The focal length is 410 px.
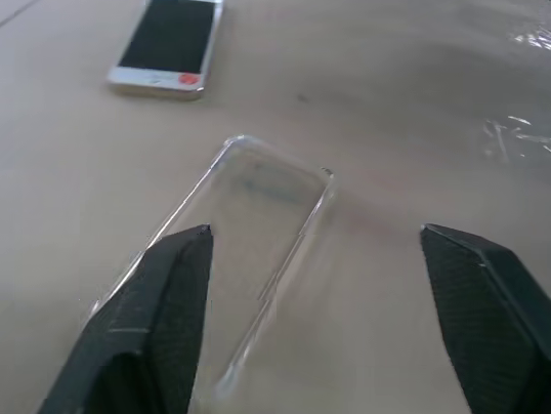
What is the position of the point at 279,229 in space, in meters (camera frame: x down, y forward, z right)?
(0.010, 0.180, 0.002)

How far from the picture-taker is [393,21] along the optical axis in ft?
1.011

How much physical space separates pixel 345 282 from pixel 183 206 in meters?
0.078

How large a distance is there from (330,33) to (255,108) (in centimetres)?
10.3

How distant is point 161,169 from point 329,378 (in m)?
0.120

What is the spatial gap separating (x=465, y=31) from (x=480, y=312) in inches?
12.03

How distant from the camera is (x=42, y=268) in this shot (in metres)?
0.153

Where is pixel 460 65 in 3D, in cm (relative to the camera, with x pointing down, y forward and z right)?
(-9.9, 28.0, 12.9)

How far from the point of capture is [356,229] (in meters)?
0.184

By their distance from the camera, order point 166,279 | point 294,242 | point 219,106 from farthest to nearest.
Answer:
1. point 219,106
2. point 294,242
3. point 166,279

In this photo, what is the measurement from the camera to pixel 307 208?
189 mm

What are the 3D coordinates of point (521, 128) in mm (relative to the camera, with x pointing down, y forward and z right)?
(-48, 243, 151)

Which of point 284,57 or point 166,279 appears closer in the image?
point 166,279

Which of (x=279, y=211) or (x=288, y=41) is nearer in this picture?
(x=279, y=211)

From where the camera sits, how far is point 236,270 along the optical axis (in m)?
0.164

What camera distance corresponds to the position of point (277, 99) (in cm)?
23.9

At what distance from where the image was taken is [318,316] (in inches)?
6.15

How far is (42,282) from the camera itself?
15.0cm

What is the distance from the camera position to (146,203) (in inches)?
7.03

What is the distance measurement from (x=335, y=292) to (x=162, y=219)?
0.263 feet

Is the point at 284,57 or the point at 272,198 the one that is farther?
the point at 284,57

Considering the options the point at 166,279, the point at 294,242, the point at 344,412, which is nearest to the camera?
the point at 166,279

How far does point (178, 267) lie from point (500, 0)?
1.305 feet
